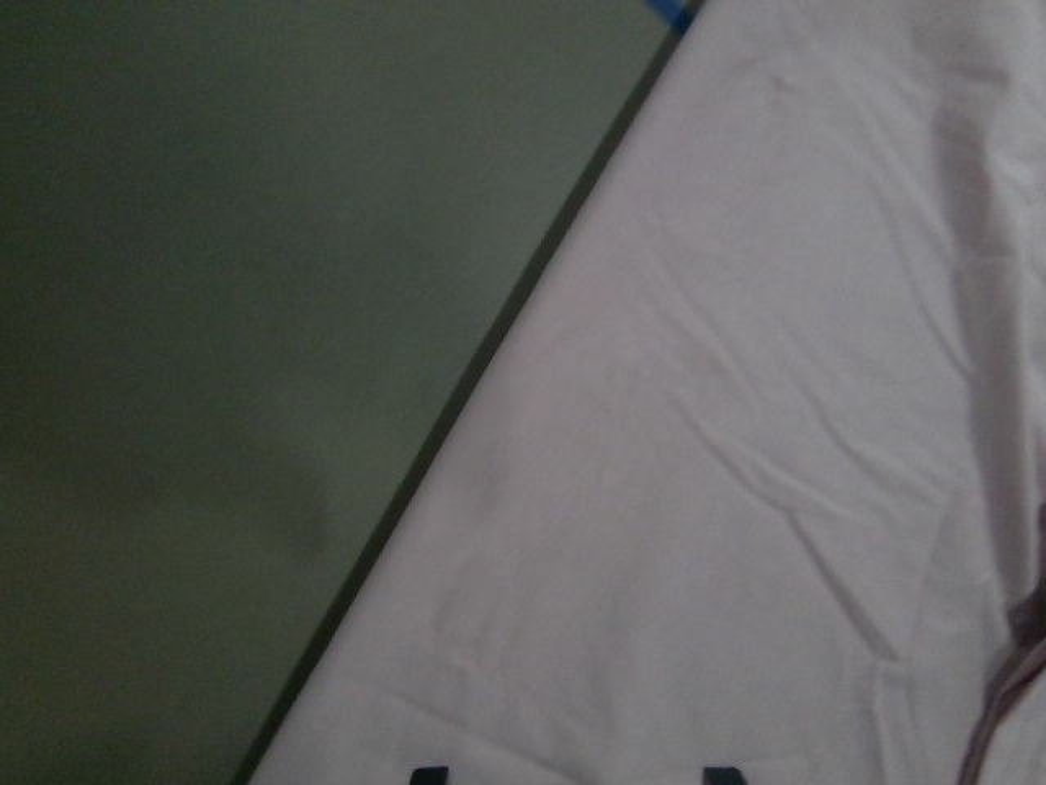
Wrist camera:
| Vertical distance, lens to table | 22.0 cm |
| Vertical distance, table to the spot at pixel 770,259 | 0.0 cm |
